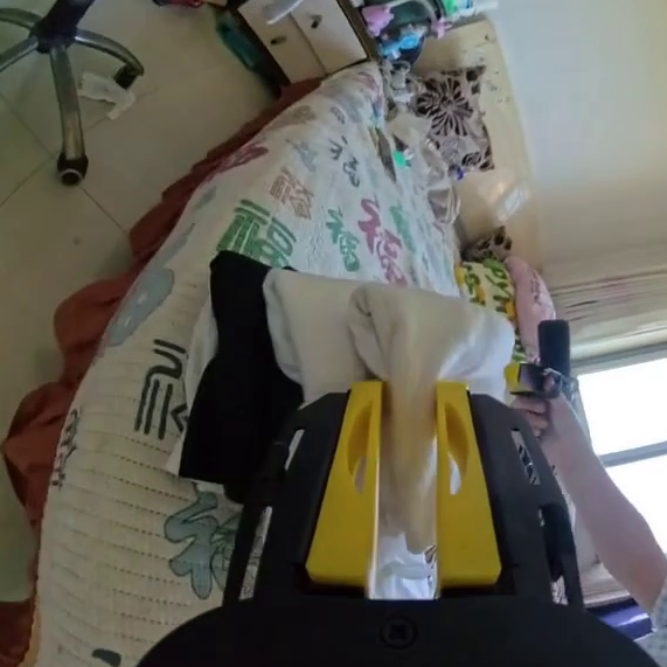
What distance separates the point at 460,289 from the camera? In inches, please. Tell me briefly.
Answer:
The distance between the lens and the point at 460,289 is 59.5 in.
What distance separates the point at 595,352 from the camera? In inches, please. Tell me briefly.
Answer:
The distance between the lens and the point at 595,352 is 72.9 in.
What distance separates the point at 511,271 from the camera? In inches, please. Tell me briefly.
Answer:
The distance between the lens and the point at 511,271 is 71.8 in.
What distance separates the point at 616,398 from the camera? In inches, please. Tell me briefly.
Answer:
The distance between the lens and the point at 616,398 is 67.7 in.
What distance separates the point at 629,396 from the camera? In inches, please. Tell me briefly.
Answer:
The distance between the lens and the point at 629,396 is 65.6 in.
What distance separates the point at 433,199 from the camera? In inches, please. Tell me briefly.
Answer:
The distance between the lens and the point at 433,199 is 54.5 in.
